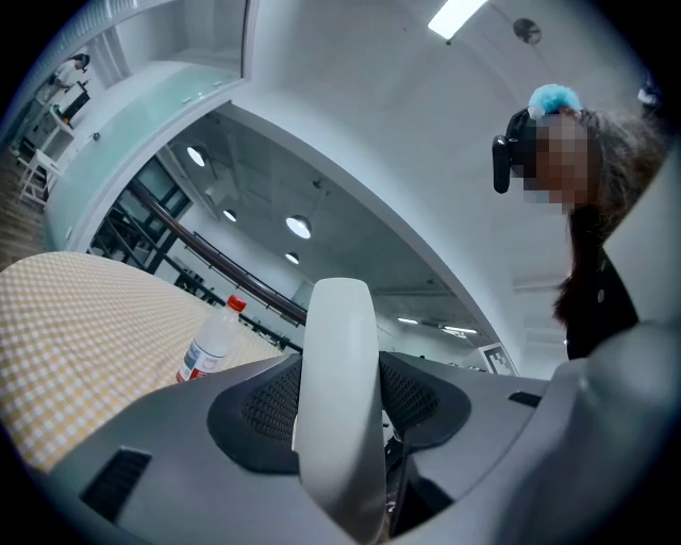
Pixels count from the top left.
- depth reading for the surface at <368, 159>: 139 centimeters
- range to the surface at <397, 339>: 672 centimeters
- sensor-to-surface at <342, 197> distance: 304 centimeters
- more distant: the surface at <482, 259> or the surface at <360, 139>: the surface at <482, 259>
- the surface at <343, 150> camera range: 129 centimeters
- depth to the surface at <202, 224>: 511 centimeters
